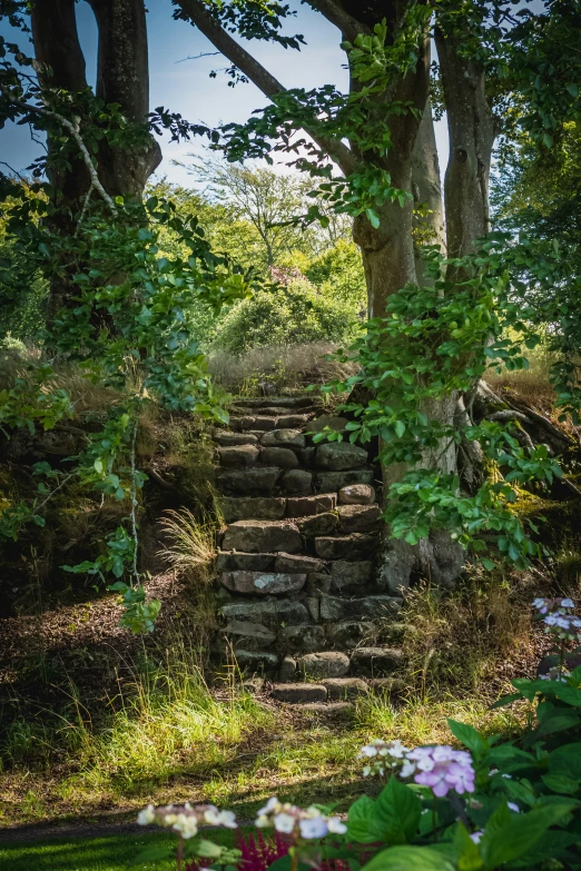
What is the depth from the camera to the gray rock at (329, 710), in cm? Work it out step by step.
Edges: (297, 709), (353, 707)
Real span parallel to the image plane ~ 40.4 cm
Span in the image = sqrt((353 - 297)**2 + (709 - 707)**2) = 56 px
Focal length ~ 700 px
Depth = focal length * real span / span in the image = 700 * 40.4 / 56 = 505.0 cm
